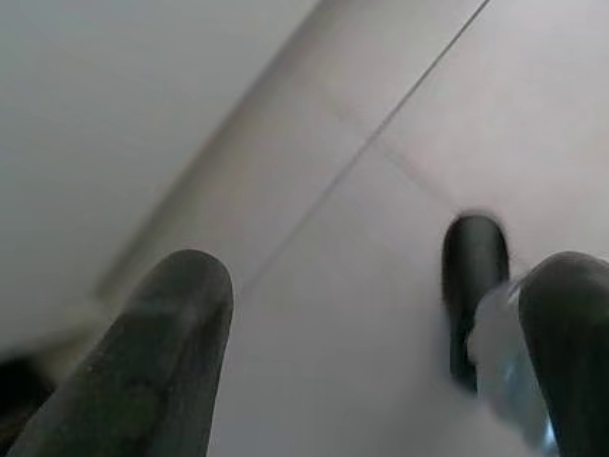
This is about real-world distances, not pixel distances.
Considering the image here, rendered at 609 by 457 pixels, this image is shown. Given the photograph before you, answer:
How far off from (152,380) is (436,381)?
579mm

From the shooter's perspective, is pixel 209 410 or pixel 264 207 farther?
pixel 264 207

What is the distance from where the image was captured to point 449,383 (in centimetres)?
60.3

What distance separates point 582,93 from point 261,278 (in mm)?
385

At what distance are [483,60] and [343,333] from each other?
1.051 feet

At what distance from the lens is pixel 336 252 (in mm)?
627

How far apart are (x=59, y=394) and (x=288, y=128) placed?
0.59 metres

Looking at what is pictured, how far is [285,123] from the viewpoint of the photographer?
641 millimetres

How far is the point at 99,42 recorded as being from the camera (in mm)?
340

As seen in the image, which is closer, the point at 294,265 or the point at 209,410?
the point at 209,410

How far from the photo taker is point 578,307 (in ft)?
0.27

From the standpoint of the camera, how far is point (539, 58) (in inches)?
23.21

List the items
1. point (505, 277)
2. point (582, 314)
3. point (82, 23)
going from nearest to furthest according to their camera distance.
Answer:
point (582, 314) < point (82, 23) < point (505, 277)

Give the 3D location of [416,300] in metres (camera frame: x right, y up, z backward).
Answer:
(0.119, -0.076, -0.611)

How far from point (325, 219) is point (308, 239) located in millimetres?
29

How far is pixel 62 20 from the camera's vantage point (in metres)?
0.31

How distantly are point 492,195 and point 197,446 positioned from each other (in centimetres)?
56.5

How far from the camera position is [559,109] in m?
0.59

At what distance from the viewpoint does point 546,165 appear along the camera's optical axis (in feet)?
1.93

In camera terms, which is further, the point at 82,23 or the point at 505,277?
the point at 505,277

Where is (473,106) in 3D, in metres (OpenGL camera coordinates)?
(0.176, 0.126, -0.605)

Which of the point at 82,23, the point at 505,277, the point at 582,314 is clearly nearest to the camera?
the point at 582,314

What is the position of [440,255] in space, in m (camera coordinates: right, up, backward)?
(0.144, -0.029, -0.610)
